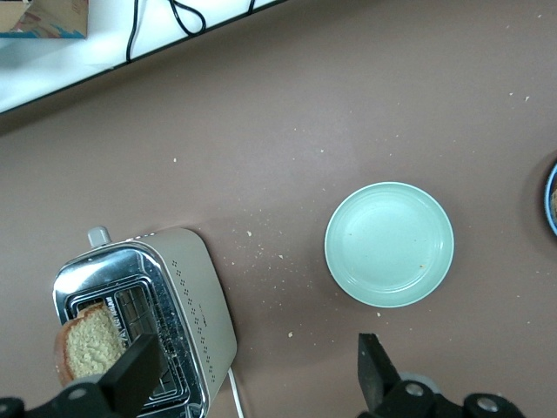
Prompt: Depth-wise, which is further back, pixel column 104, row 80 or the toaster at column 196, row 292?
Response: It would be pixel column 104, row 80.

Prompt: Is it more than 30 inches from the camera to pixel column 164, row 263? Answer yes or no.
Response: no

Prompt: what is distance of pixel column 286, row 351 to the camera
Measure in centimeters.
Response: I'd estimate 57.2 centimeters.

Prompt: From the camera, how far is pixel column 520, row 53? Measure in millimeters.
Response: About 511 millimeters from the camera.

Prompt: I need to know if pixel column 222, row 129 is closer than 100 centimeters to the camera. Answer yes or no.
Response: yes

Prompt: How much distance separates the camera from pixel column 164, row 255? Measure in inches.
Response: That's 16.4 inches.

